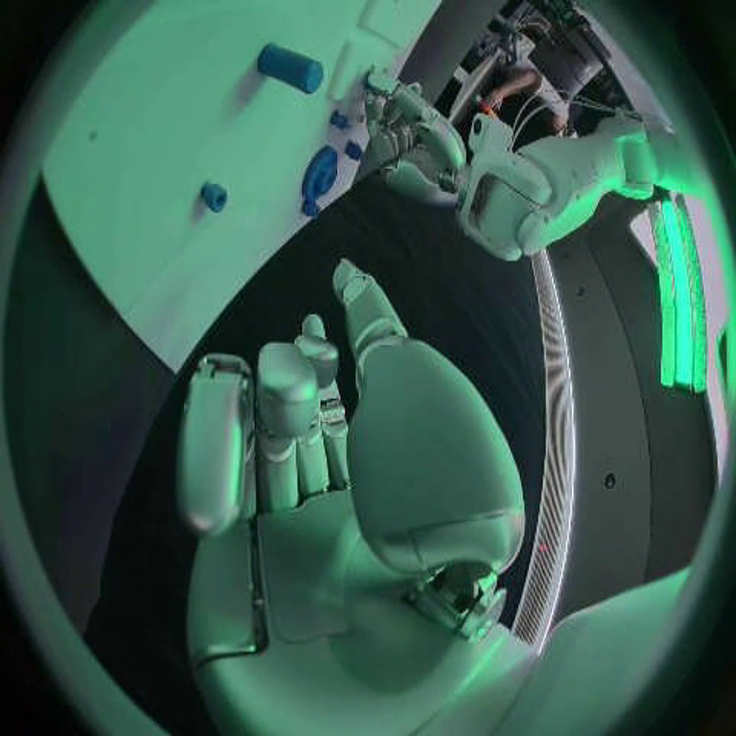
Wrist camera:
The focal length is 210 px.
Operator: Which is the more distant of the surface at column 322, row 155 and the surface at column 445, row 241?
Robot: Probably the surface at column 445, row 241.
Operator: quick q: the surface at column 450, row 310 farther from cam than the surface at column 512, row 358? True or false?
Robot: False
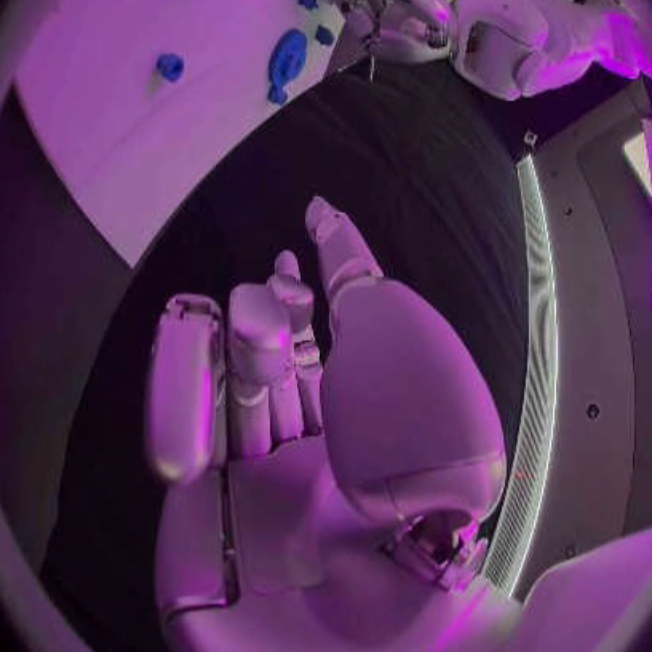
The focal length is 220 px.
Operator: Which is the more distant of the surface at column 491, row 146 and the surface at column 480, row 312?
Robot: Probably the surface at column 491, row 146.
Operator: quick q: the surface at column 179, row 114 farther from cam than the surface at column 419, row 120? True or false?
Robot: False
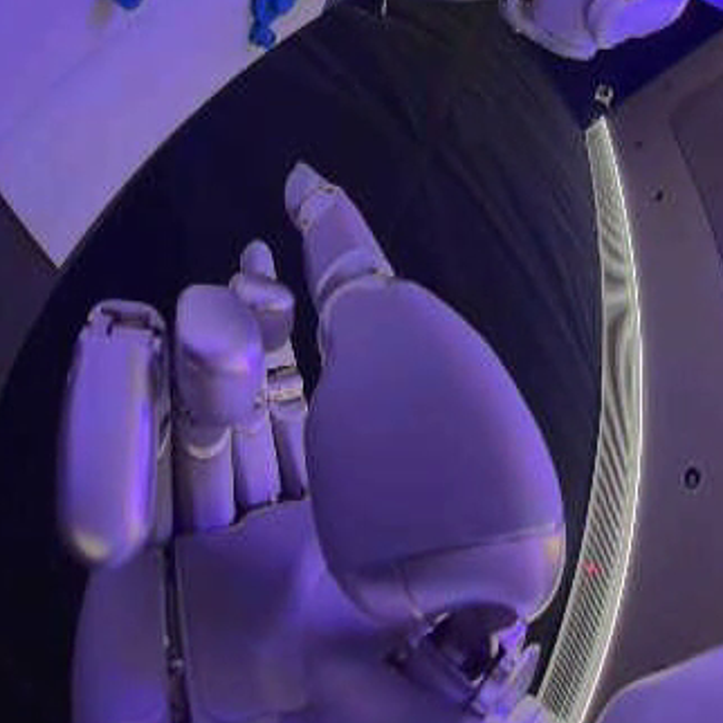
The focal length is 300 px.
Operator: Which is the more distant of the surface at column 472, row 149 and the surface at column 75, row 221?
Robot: Probably the surface at column 472, row 149.
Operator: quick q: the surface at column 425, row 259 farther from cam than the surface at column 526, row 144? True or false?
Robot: False
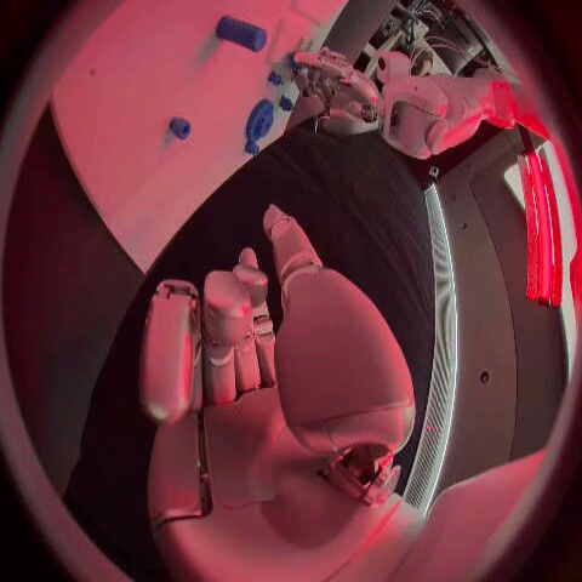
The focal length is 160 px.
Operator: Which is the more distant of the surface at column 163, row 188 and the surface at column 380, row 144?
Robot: Probably the surface at column 380, row 144.
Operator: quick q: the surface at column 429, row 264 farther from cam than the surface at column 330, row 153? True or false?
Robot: True
